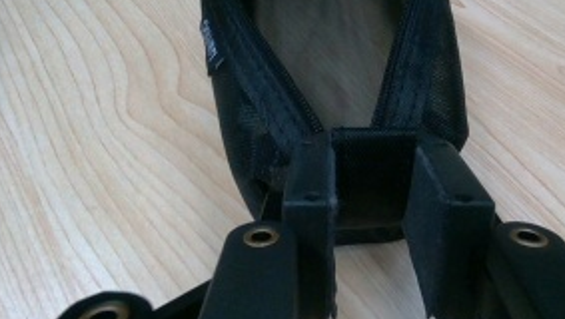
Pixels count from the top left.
**Question:** Could you tell me how far apart pixel (334, 110) and pixel (270, 278) really are? I need it in centimetres.
**Answer:** 13.6

**Question:** As seen in the photo, which lies farther from the camera: pixel (374, 20) or pixel (396, 180)?
**Answer:** pixel (374, 20)

**Question:** In this picture, how far from the camera is pixel (412, 212)? I need it in centimetres.
**Answer:** 9.3

**Question:** the depth at pixel (52, 114)? I need it in centimetres.
**Answer:** 21.8

